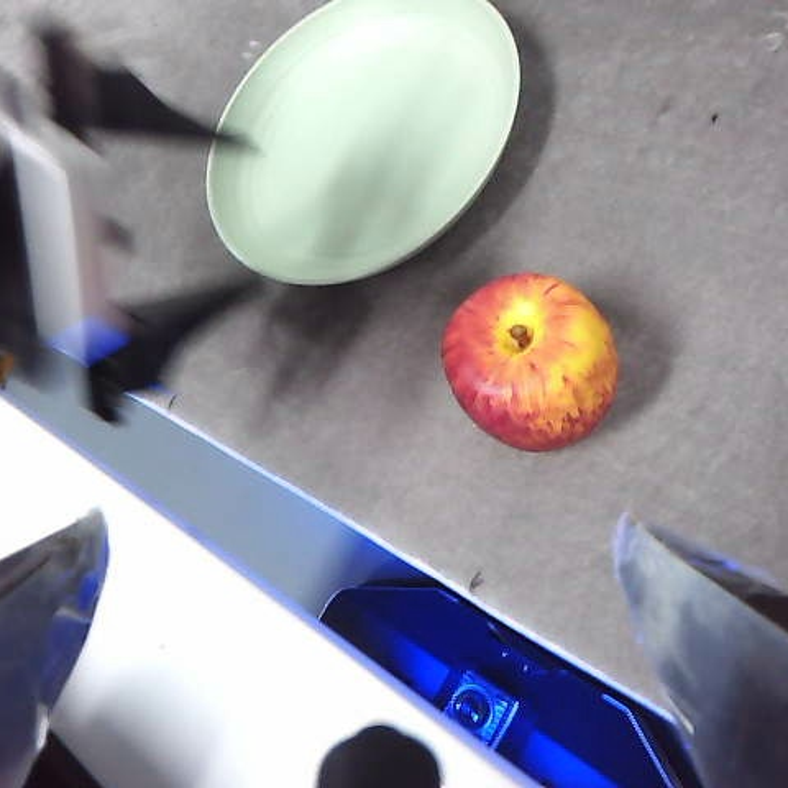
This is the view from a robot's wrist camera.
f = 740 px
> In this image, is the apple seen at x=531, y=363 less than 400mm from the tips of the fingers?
Yes
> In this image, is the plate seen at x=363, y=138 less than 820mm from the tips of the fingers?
Yes
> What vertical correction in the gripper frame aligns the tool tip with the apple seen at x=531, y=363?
Down by 22mm
